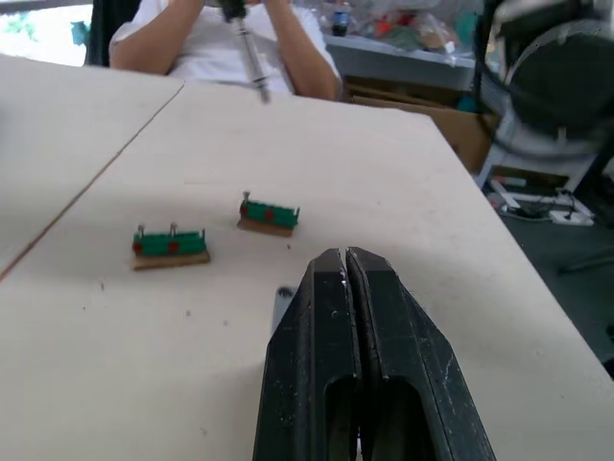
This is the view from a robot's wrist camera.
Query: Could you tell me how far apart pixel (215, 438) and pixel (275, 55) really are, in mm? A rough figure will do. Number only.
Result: 875
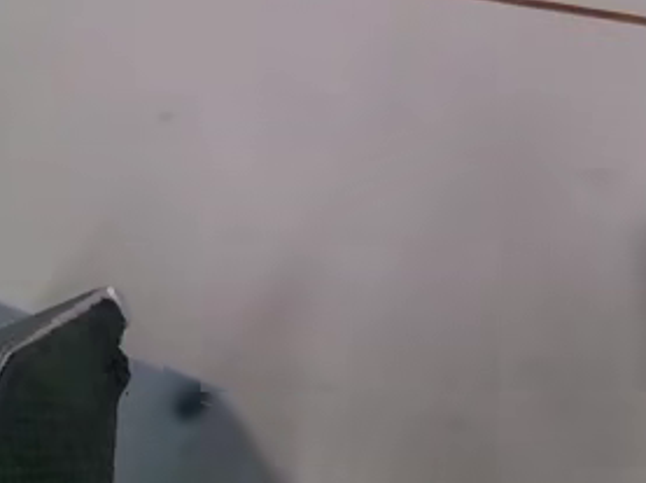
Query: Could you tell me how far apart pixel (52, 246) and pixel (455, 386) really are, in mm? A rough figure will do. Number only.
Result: 118
